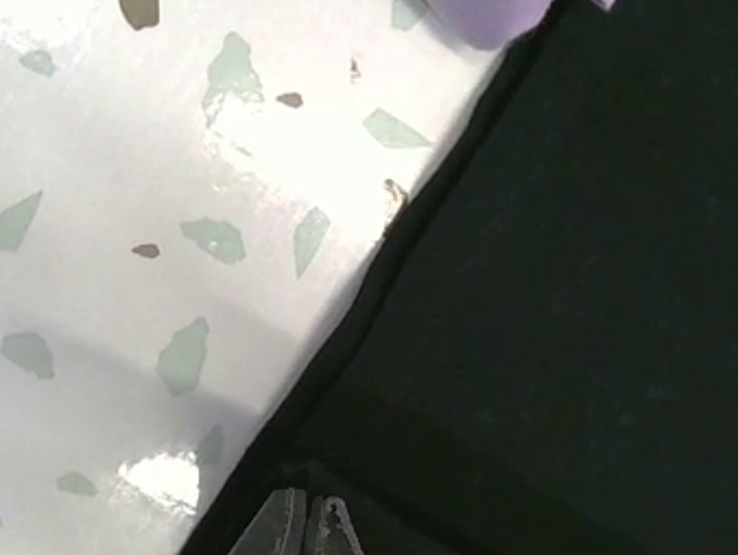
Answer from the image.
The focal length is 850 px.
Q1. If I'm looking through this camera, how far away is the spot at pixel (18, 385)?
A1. From where the picture was taken, the spot at pixel (18, 385) is about 169 millimetres away.

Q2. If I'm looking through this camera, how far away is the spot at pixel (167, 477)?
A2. From where the picture was taken, the spot at pixel (167, 477) is about 181 millimetres away.

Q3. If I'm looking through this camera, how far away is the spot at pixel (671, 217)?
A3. From where the picture was taken, the spot at pixel (671, 217) is about 207 millimetres away.

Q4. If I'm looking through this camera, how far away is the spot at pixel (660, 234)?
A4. From where the picture was taken, the spot at pixel (660, 234) is about 207 millimetres away.

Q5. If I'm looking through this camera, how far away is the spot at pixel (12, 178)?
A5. From where the picture was taken, the spot at pixel (12, 178) is about 163 millimetres away.

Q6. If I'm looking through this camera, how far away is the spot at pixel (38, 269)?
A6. From where the picture was taken, the spot at pixel (38, 269) is about 167 millimetres away.

